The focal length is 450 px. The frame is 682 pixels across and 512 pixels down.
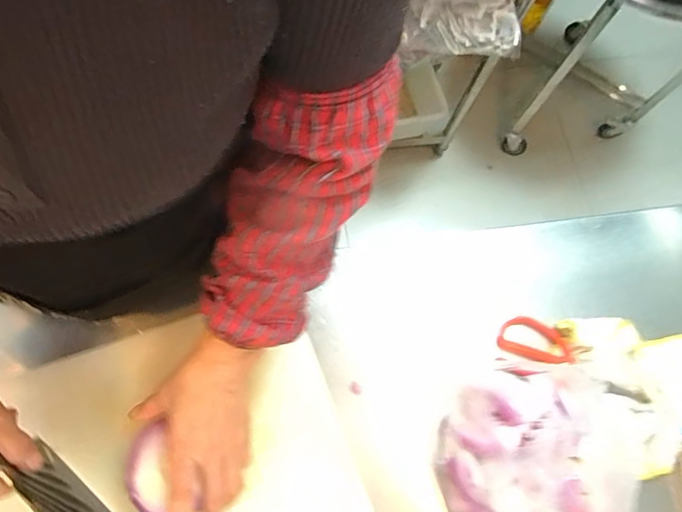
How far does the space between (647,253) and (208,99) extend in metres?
1.648

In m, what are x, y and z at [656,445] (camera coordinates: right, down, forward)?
(0.319, 0.194, 0.493)

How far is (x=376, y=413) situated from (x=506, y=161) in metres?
0.982

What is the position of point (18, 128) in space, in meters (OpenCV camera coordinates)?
(-0.138, -0.055, 0.182)

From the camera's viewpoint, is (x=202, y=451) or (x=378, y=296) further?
(x=378, y=296)

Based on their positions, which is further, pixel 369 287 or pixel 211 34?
pixel 369 287

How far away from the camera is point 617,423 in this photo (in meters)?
0.510

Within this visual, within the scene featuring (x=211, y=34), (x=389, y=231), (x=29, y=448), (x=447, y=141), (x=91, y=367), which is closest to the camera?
(x=211, y=34)

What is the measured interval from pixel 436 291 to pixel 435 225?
0.779 feet

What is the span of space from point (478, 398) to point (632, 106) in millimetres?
1491

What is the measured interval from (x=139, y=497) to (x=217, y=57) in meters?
0.370

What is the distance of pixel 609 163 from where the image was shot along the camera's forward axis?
1.599 meters

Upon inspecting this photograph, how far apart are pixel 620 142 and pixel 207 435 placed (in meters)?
1.690

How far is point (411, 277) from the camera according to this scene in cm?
167.3

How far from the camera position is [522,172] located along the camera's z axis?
1.685 m

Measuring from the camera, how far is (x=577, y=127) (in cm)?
170.8

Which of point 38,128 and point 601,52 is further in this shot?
point 601,52

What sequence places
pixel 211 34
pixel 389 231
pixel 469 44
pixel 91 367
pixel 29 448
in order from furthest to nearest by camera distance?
pixel 389 231, pixel 469 44, pixel 91 367, pixel 29 448, pixel 211 34

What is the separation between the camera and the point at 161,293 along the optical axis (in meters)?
0.406

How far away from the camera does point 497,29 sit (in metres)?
1.036

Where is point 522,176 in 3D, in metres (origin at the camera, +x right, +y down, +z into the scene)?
(0.636, -0.282, 1.678)

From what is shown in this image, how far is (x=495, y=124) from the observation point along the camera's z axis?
5.422 feet

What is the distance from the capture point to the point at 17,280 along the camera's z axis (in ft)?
1.050
